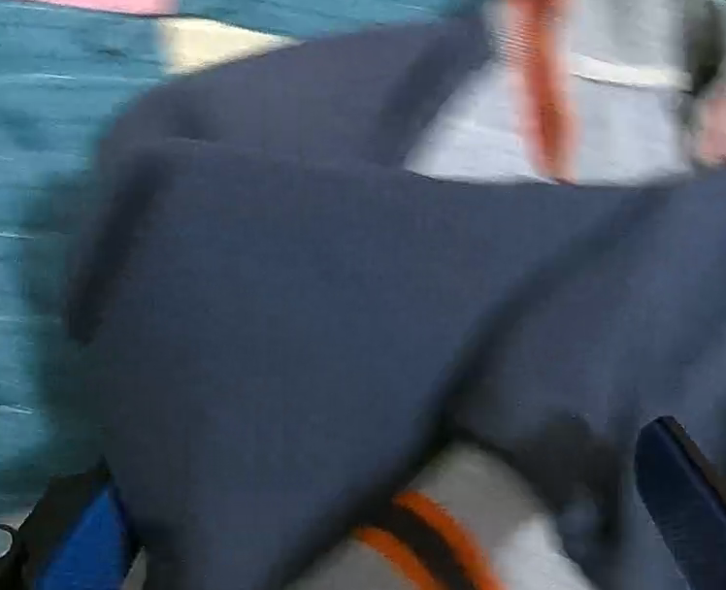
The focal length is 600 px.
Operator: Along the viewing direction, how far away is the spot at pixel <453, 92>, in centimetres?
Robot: It's about 16.1 cm away.
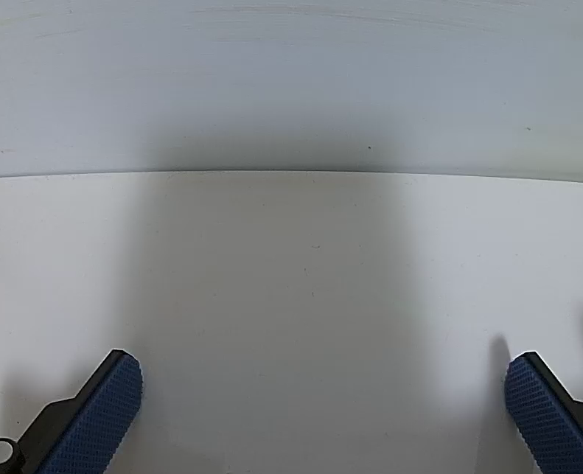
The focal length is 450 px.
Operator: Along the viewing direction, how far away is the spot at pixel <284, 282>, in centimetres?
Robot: It's about 15.2 cm away.
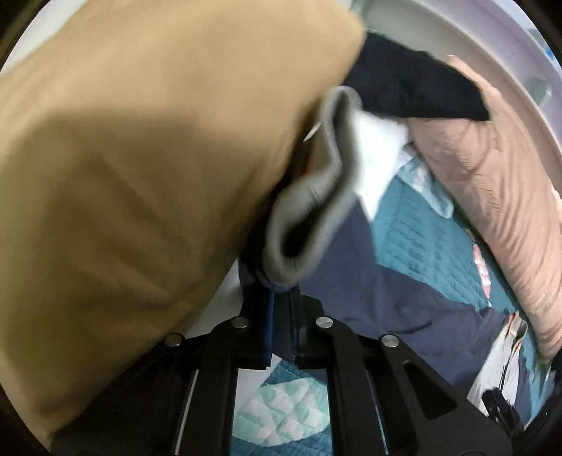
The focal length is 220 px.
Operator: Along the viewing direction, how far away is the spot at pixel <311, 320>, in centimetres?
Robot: It's about 8.7 cm away.
